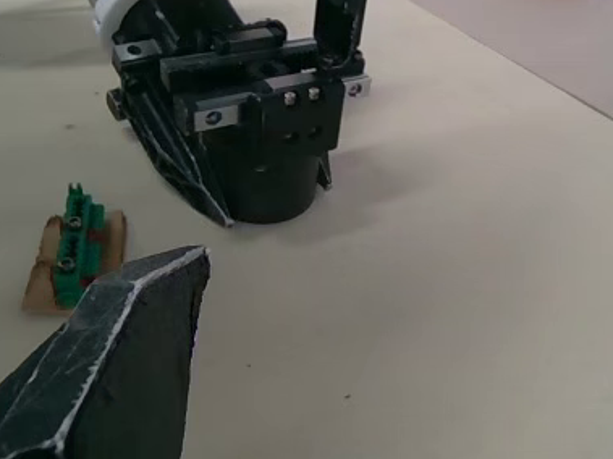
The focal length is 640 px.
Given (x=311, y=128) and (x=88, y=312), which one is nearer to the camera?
(x=88, y=312)

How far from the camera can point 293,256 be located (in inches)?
9.88

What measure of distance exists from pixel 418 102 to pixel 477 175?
0.069 meters

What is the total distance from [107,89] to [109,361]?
0.282 metres

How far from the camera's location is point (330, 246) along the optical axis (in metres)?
0.258

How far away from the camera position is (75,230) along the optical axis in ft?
0.789

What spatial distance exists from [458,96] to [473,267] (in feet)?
0.471

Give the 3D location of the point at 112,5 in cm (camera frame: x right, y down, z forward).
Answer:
(-8.2, -9.5, 27.7)

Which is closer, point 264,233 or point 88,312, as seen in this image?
point 88,312

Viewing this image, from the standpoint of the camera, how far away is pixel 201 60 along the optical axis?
0.807 feet

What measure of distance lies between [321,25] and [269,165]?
0.190 feet

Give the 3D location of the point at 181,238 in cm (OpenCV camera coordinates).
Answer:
(-4.7, 0.3, 25.2)

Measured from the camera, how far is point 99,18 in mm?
289

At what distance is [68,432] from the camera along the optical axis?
63 mm

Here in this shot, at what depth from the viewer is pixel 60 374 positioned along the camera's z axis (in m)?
0.068

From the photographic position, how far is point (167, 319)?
8.8 cm

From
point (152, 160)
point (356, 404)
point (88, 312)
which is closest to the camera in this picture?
point (88, 312)

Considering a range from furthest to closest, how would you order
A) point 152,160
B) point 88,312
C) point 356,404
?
point 152,160
point 356,404
point 88,312

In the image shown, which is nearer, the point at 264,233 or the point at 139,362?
the point at 139,362

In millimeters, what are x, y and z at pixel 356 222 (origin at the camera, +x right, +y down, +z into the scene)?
(22, -3, 269)

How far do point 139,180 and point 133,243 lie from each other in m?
0.039

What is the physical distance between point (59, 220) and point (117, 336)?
19.4cm

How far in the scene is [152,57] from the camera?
0.270 meters
